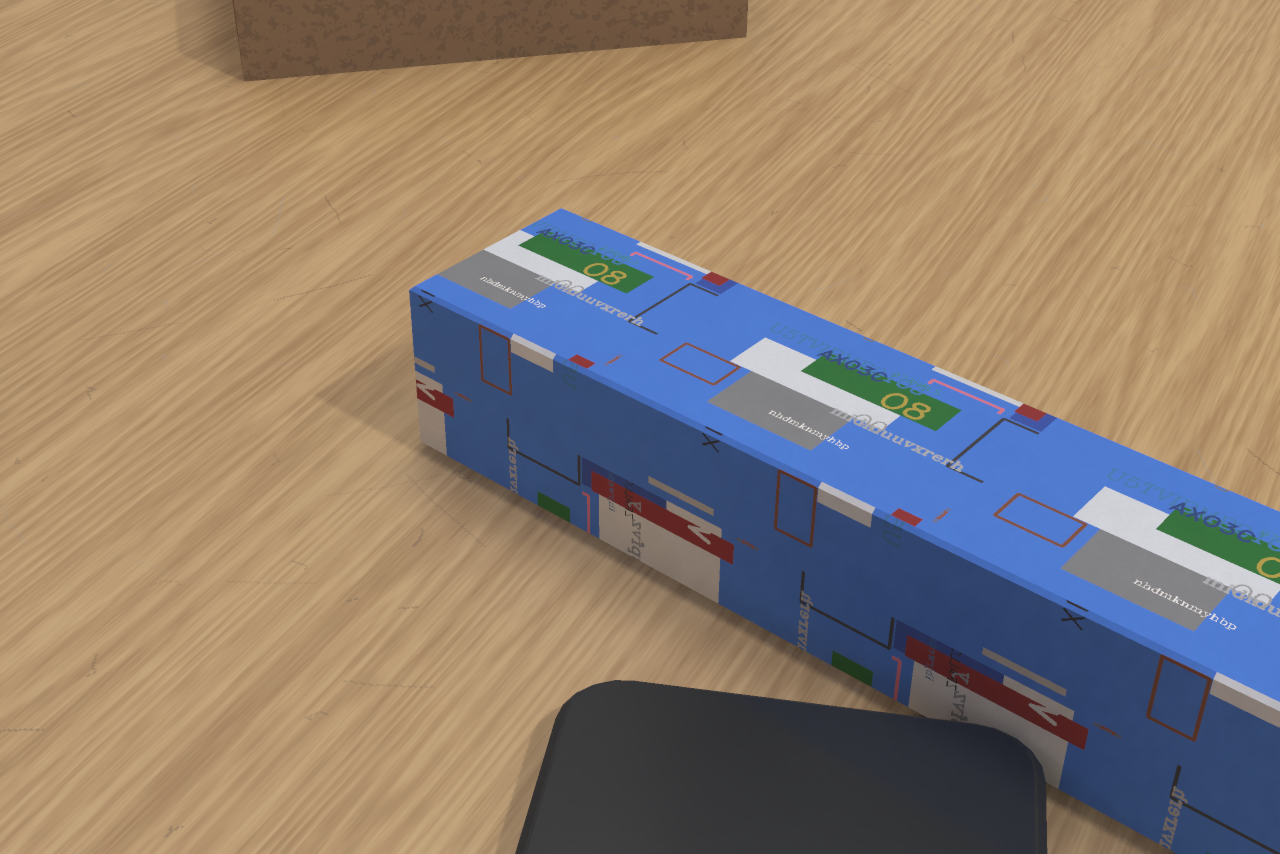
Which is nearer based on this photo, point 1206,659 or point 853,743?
point 1206,659

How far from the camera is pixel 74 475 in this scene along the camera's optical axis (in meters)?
0.343

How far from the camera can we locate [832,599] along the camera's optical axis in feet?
0.960

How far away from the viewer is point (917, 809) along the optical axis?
0.866 ft

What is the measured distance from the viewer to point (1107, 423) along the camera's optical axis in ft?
1.183

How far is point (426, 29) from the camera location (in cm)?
49.5

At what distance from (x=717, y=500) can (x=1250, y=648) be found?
3.54 inches

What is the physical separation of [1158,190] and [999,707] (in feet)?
0.682

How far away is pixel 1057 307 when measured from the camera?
397 millimetres

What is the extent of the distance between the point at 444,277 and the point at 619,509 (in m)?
0.056

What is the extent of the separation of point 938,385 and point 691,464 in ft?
0.147

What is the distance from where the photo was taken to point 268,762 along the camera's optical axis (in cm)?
28.2

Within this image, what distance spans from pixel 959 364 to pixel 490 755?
0.147 metres

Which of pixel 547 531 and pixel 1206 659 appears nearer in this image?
pixel 1206 659

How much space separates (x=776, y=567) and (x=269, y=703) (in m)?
0.087

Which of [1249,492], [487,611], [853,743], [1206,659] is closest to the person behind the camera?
[1206,659]

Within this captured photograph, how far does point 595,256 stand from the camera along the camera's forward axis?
0.341 m

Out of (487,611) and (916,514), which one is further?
(487,611)

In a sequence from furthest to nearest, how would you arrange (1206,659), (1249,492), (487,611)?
(1249,492) > (487,611) > (1206,659)

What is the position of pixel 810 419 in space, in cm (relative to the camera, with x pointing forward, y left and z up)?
(29.7, -2.8, 0.1)

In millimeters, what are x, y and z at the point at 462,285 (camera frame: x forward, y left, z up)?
(332, 33, 26)

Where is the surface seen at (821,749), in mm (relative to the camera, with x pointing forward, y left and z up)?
(274, -28, -49)

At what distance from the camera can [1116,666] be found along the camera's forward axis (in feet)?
0.848
